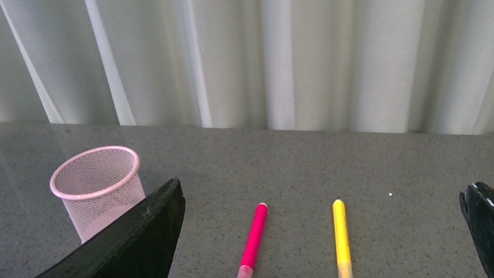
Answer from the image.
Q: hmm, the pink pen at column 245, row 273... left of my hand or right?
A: Left
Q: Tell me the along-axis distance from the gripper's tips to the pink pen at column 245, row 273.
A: Approx. 14.8 cm
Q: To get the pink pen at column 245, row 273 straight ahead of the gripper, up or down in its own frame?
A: Down
